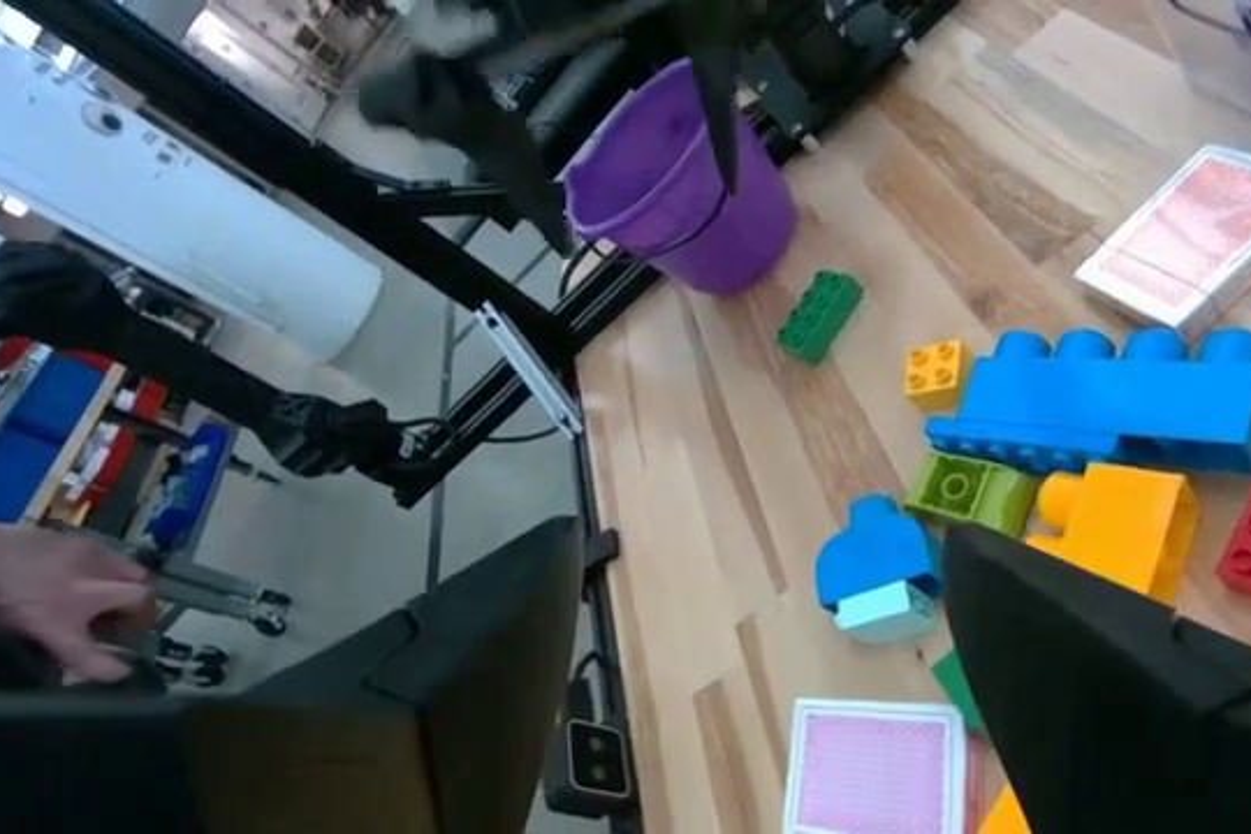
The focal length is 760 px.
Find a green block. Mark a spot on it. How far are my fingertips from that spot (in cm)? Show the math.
Where the fingertips would meet: at (768, 550), depth ≈ 10.9 cm
Green block: at (818, 316), depth ≈ 52.1 cm
Forward = object depth - fingertip depth = 52.1 - 10.9 = 41.2 cm
Right of the fingertips ≈ 7.5 cm
Down from the fingertips ≈ -9.1 cm
Straight-line distance = sqrt(forward^2 + right^2 + down^2) = sqrt(41.2^2 + 7.5^2 + (-9.1)^2) = 42.9 cm
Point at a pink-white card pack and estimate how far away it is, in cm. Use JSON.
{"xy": [874, 779], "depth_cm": 34.6}
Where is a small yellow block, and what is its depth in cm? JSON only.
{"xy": [937, 371], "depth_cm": 42.6}
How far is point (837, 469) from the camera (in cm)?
47.2
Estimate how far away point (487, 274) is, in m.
0.698
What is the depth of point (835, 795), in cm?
35.4
